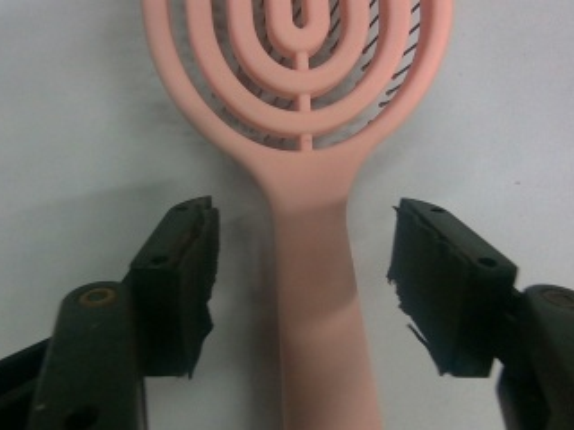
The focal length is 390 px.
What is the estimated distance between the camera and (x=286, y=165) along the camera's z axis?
10.0 centimetres

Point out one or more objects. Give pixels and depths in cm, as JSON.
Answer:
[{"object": "pink hairbrush", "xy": [311, 180], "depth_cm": 10.0}]

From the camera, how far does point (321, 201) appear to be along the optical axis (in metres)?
0.099

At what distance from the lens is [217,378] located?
0.408 feet

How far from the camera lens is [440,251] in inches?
3.11

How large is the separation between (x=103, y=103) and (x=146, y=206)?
1.34 inches

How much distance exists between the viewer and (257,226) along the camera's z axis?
12.4cm

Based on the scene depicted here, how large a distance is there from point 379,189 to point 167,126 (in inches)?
2.76

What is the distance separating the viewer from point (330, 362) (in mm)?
94

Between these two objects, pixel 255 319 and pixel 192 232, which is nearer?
pixel 192 232

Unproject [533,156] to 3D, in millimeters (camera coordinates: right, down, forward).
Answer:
(84, -20, 136)

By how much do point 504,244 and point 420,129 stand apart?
49 millimetres

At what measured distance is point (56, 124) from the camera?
113 mm

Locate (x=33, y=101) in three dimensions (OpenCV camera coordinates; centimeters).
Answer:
(-7.6, -3.4, 11.2)

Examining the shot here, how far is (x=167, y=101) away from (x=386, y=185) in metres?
0.074

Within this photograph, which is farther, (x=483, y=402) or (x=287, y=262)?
(x=483, y=402)

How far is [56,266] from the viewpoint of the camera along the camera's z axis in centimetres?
11.5

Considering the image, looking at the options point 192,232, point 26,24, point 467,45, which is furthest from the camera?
point 467,45
